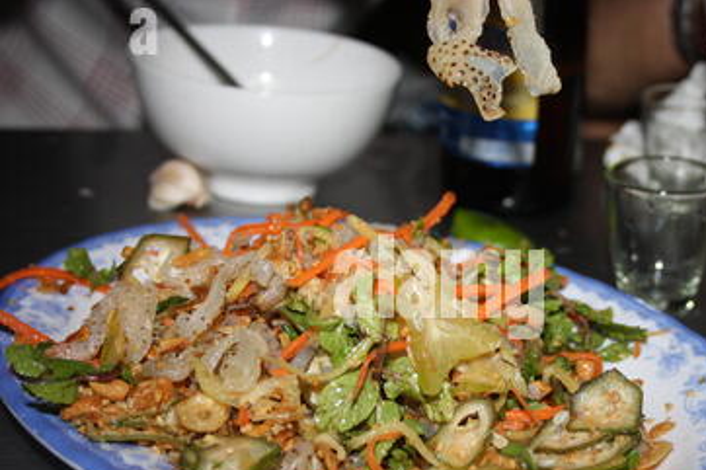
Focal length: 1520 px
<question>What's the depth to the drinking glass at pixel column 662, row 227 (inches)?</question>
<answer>24.4 in</answer>
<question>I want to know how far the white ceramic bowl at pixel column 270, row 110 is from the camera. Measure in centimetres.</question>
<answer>65.4 cm</answer>
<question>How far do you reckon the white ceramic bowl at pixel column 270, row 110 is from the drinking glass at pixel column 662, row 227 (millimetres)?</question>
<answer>175 mm</answer>
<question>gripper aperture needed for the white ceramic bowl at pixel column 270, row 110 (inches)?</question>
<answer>4.3 in</answer>
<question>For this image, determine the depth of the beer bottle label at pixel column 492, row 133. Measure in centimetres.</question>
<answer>68.5 cm</answer>
